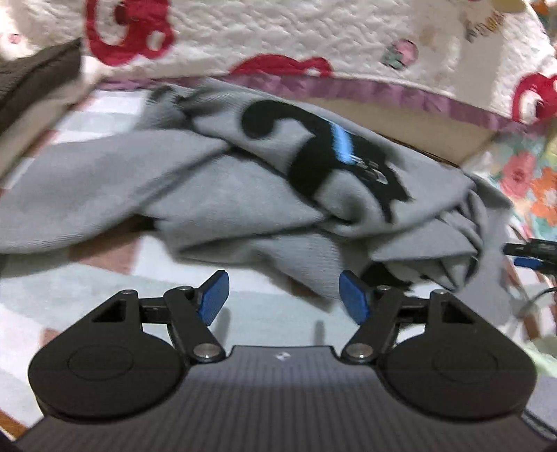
Which is closer to where the photo was taken from, the point at (233, 228) or the point at (308, 21)? -> the point at (233, 228)
Straight-line distance, the point at (233, 228) to the point at (415, 39)? Roughly is fine. -> 19 in
Give me the range from the camera to the point at (94, 223). Roughly is fine. -> 7 in
depth from camera for the point at (415, 39)
Roughly is fine. -> 14 in
From the camera's point of view, is the point at (434, 35) more than 30 in away? -> no
